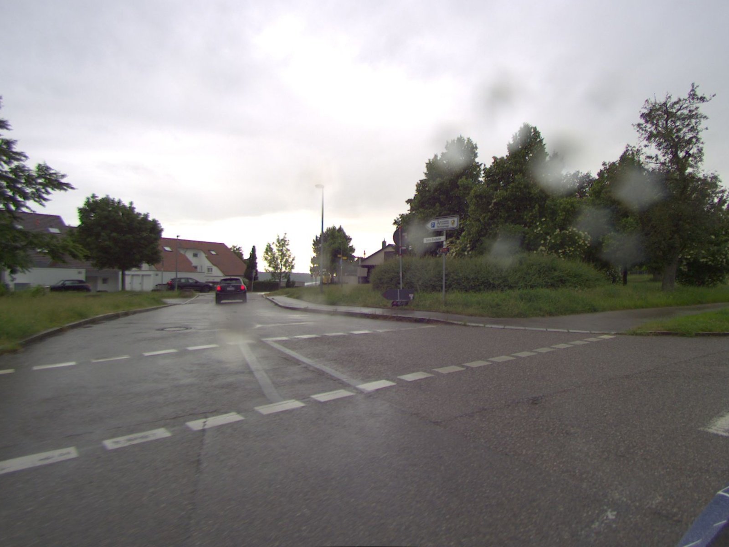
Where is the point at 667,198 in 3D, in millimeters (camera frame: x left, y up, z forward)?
(-13120, 3097, 19393)

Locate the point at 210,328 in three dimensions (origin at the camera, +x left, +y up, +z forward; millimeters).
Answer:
(3246, -1109, 9587)

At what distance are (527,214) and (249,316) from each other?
17090 millimetres

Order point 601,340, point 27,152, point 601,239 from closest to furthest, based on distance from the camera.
point 601,340 < point 27,152 < point 601,239

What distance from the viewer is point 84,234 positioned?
34.0m

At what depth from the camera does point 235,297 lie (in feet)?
84.4

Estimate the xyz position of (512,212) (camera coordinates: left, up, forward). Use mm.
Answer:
(-8290, 3294, 25124)

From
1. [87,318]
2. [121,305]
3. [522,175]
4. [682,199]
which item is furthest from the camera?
[522,175]

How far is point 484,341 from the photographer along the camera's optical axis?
28.8 ft

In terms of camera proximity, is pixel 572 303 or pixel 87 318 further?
pixel 572 303

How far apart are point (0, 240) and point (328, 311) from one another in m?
12.9

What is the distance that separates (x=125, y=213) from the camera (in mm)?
34748

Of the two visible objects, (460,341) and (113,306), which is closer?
(460,341)

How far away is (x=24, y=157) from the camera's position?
1737 cm

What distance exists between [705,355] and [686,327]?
10.8ft

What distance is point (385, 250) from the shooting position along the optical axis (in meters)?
69.5

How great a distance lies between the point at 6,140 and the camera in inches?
670

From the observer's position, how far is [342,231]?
206 ft

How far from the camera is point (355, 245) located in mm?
63137

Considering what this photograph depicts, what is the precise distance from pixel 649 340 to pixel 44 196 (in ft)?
69.6

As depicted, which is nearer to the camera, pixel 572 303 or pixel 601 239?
pixel 572 303

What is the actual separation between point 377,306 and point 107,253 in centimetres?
2912

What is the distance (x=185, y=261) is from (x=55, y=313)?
67415mm
